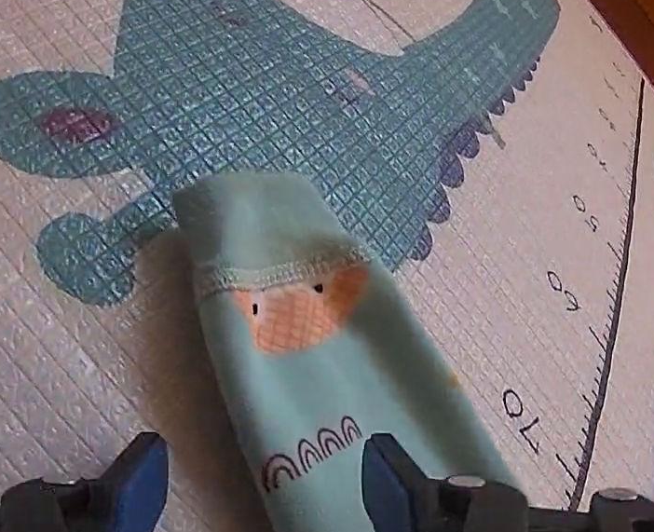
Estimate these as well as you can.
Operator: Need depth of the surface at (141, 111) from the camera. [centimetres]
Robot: around 21.8 cm
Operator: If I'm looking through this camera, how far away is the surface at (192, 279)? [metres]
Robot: around 0.186 m
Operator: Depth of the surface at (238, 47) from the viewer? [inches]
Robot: around 10.6 in
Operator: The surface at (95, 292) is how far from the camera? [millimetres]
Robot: around 176 mm
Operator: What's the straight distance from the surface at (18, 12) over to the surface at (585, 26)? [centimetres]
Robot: around 69.8 cm
